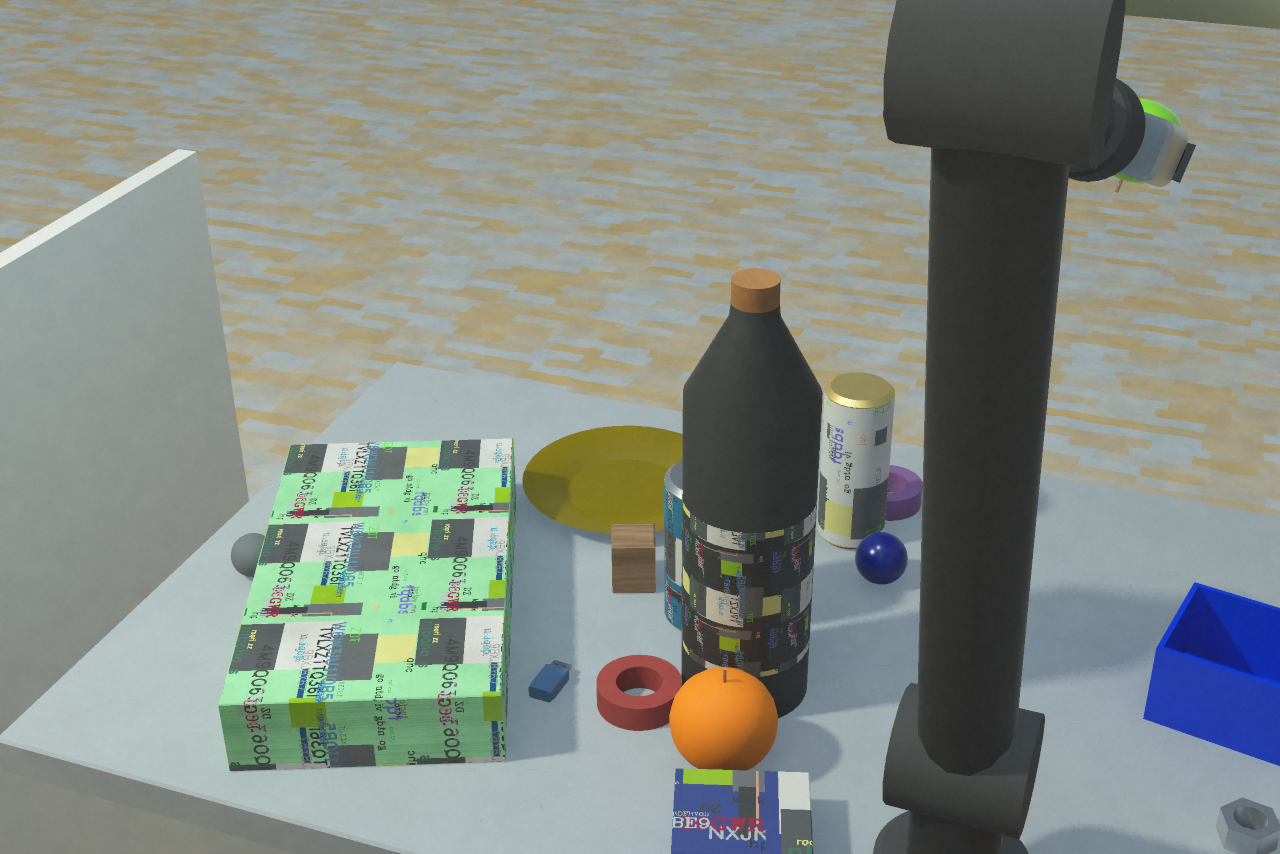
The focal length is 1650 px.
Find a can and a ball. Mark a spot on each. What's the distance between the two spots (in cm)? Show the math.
Can: pixel (855, 458), depth: about 125.1 cm
Ball: pixel (247, 553), depth: about 125.1 cm
Difference in the image plane: about 46.7 cm
Depth difference = 125.1 - 125.1 = 0.0 cm
Straight-line distance = sqrt(difference in the image plane^2 + depth difference^2) = sqrt(46.7^2 + 0.0^2) = 46.7 cm
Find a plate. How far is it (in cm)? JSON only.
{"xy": [604, 477], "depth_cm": 138.6}
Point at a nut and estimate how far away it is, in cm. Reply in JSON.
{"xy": [1250, 819], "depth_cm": 102.4}
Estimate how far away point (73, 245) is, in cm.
141.2
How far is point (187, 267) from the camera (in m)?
1.576
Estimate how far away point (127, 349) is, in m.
1.509
